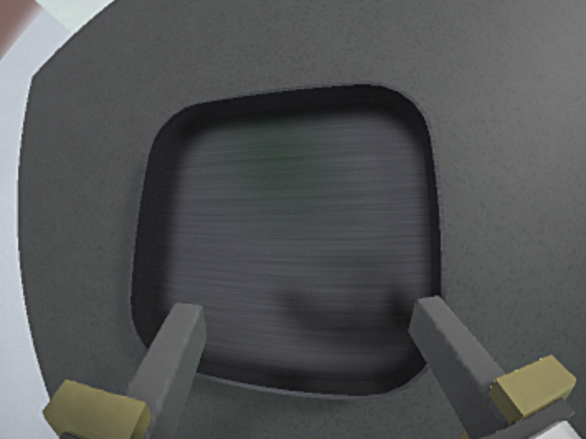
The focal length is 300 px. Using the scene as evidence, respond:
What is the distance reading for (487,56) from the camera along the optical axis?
0.143 meters

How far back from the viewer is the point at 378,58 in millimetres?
161

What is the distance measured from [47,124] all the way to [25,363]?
81.16 inches

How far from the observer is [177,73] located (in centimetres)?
19.7

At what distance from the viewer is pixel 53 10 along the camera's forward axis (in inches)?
14.09

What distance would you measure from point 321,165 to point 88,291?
0.189m

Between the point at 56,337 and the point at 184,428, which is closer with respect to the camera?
the point at 184,428

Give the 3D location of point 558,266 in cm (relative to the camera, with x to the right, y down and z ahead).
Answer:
(14.5, 3.2, 11.6)

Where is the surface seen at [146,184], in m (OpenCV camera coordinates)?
(-0.087, -0.019, 0.160)

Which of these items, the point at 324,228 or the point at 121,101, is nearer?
the point at 324,228

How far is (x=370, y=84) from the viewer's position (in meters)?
0.136

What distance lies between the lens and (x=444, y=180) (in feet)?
0.460

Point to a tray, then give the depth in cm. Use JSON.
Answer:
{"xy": [294, 236], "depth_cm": 15.1}

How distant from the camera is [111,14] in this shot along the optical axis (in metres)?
0.255

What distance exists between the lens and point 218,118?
0.175 m

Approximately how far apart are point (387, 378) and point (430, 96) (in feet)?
0.503

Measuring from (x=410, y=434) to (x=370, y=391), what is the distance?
47mm
